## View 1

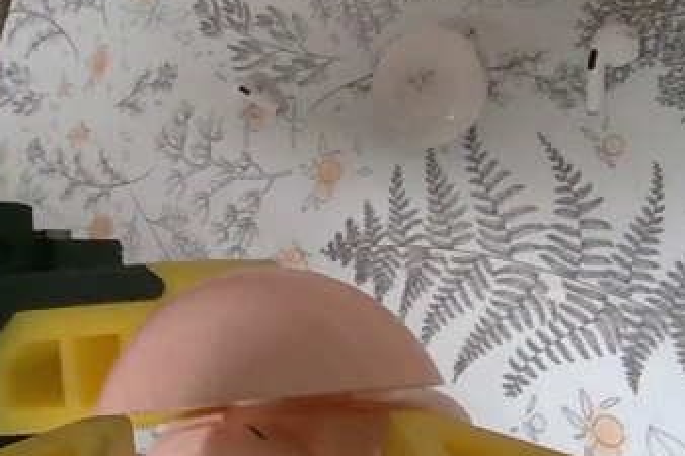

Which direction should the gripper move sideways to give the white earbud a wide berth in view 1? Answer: left
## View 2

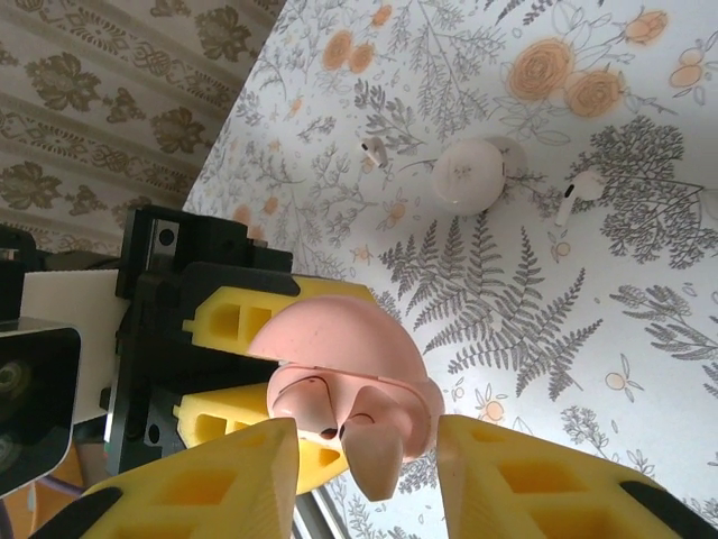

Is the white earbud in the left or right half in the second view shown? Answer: right
